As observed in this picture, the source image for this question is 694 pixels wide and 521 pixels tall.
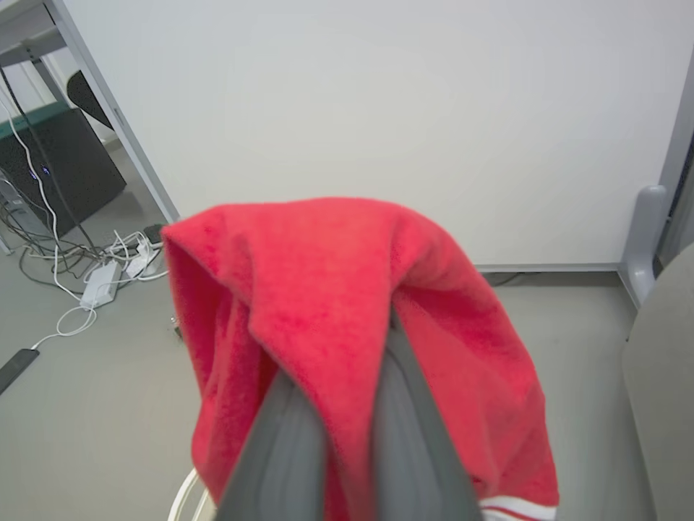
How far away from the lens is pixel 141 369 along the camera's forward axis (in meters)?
0.829

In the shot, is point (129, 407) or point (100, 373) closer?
point (129, 407)

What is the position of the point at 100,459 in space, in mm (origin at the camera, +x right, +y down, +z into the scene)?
(-473, 381, 664)

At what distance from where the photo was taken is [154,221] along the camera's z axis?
1.553 metres

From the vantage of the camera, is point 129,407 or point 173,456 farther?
point 129,407

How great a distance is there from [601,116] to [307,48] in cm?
45.4

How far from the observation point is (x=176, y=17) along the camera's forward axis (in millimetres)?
569

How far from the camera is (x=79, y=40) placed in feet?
2.071

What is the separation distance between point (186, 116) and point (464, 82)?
515mm

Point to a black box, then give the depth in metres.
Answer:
[49, 174], 1.554 metres

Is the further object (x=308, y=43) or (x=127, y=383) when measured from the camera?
(x=127, y=383)

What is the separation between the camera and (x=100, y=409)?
2.505ft

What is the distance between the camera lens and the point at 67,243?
153.6cm

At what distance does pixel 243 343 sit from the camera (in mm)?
77

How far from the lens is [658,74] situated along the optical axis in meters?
0.445

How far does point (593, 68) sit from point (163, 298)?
1112 mm

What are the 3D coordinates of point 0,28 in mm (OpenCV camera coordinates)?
(-731, -488, 701)

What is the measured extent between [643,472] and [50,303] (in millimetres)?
1582
